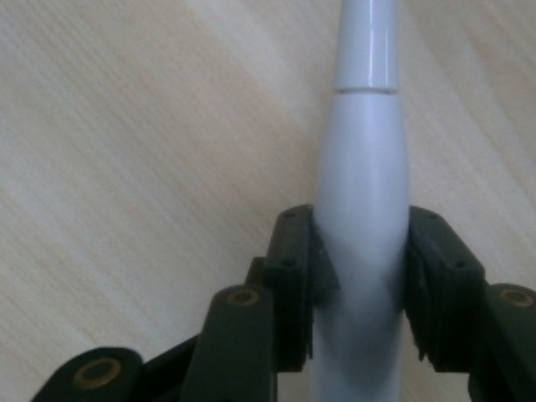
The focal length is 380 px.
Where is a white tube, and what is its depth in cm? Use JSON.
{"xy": [362, 229], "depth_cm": 8.4}
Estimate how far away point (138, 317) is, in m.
0.127
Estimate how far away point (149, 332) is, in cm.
12.7
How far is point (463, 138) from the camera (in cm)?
12.7
